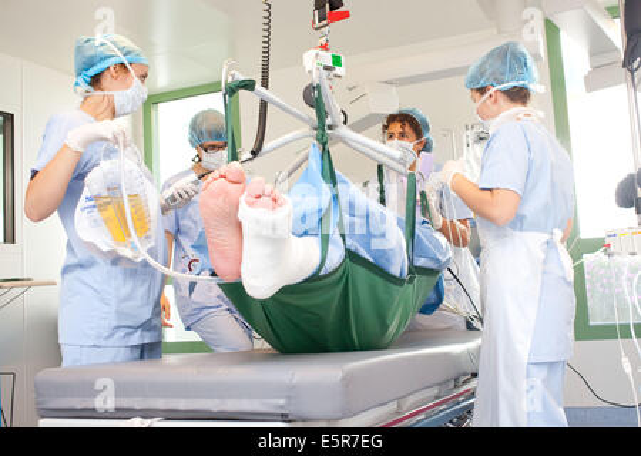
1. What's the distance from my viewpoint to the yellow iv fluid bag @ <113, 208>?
~232.5 centimeters
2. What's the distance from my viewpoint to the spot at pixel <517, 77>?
~259.1 centimeters
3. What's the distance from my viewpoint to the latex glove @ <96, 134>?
~233.6 centimeters
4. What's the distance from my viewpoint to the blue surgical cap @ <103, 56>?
~254.2 centimeters
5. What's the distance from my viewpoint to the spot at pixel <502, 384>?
~234.4 centimeters
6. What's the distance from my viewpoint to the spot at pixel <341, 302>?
~211.2 centimeters
